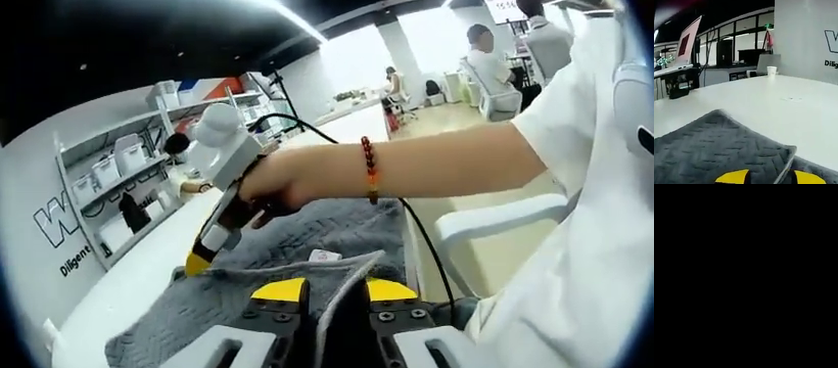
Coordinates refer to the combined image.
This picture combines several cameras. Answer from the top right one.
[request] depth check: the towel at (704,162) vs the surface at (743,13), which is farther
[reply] surface at (743,13)
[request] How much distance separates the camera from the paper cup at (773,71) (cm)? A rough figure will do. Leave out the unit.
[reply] 92
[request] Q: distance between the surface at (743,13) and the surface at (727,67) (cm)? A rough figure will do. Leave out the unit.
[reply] 272
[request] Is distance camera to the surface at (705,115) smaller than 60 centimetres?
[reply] Yep
